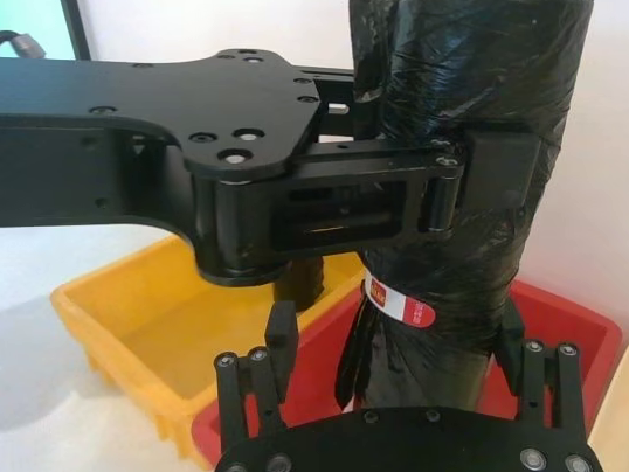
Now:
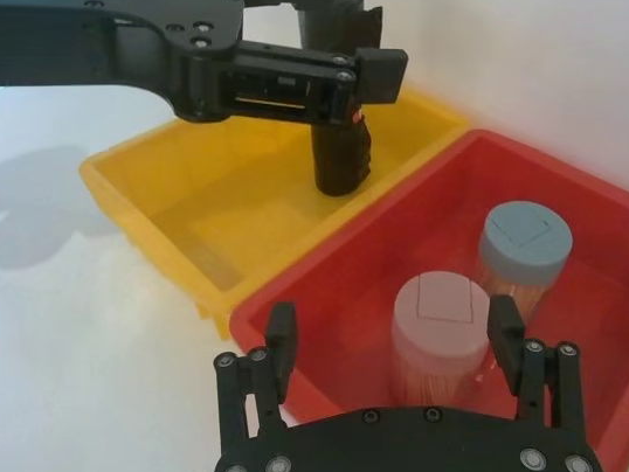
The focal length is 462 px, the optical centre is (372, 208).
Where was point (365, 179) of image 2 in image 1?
[320, 294]
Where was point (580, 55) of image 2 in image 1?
hidden
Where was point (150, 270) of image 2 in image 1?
[110, 393]
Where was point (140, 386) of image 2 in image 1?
out of view
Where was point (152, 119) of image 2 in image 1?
[120, 250]
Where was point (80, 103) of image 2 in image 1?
[50, 238]
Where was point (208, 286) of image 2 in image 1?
[172, 396]
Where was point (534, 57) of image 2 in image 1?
hidden
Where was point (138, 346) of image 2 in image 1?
out of view
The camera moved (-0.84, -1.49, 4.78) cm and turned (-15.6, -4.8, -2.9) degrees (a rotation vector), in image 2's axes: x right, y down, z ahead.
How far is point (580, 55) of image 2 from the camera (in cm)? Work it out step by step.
Match in image 1: hidden, so can't triangulate
Estimated depth ≈ 31.8 cm
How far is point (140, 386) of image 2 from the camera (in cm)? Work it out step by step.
Match in image 1: out of view, so can't triangulate
Estimated depth ≈ 29.3 cm
